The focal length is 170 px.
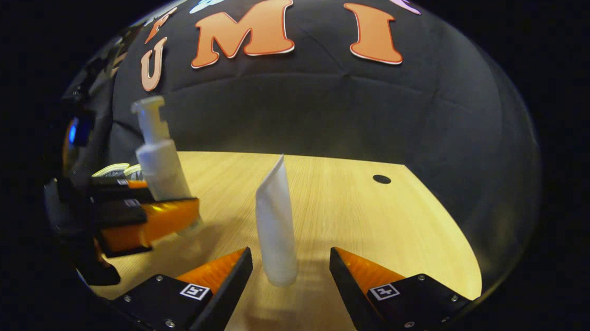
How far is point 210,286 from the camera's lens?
2.64 inches

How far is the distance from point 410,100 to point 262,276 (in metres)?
0.590

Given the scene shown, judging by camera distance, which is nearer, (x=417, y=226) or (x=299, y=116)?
(x=417, y=226)

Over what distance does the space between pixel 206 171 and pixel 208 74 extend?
36.7 cm

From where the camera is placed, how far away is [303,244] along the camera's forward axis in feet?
0.721

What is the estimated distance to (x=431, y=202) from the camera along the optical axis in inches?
11.73

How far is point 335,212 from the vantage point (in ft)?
0.954

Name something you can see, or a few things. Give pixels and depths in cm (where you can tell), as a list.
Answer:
- bottle [158, 156]
- tube [274, 232]
- table [350, 205]: 31.0 cm

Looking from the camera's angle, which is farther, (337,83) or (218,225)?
(337,83)

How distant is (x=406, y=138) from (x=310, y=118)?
31.9 cm

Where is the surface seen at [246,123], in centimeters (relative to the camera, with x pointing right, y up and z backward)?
(-15.8, 15.8, -51.9)

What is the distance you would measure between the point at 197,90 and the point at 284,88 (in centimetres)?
31.2

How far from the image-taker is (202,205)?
29.3cm

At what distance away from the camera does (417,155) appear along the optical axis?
47.2cm

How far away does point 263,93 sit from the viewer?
17.88 inches

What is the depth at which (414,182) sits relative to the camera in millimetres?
393

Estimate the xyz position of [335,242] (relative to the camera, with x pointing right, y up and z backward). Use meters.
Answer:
(0.063, -0.129, -0.223)

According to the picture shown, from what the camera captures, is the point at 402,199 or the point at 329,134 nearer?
the point at 402,199
